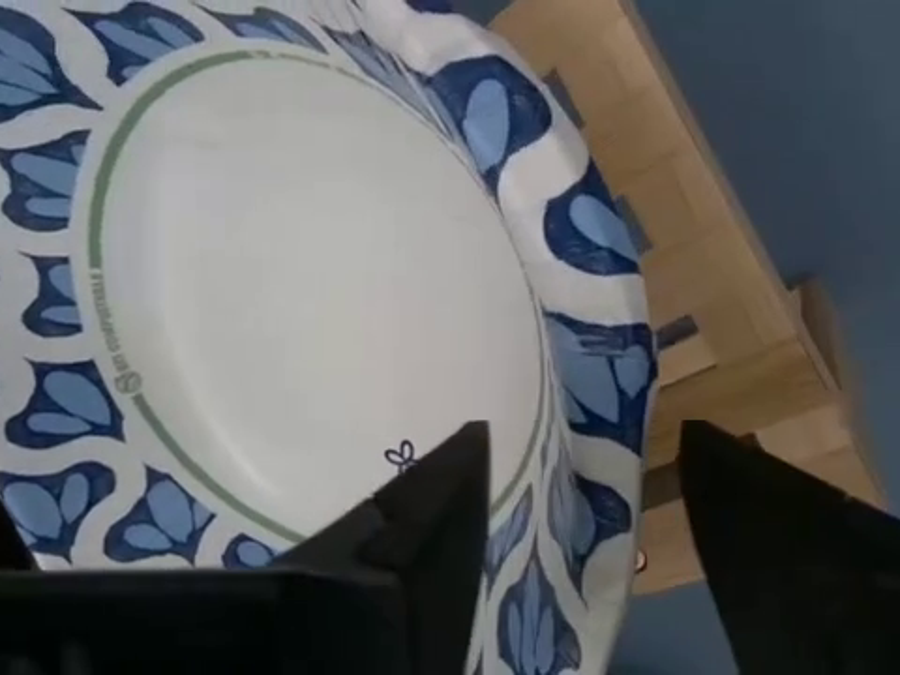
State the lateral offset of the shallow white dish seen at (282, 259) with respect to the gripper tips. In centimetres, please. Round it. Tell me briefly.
Something like 8cm left.
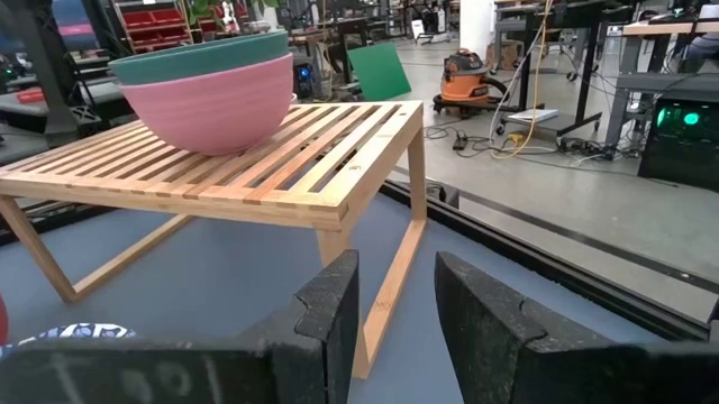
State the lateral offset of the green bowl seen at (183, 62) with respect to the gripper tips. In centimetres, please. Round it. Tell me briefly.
Something like 15cm left.
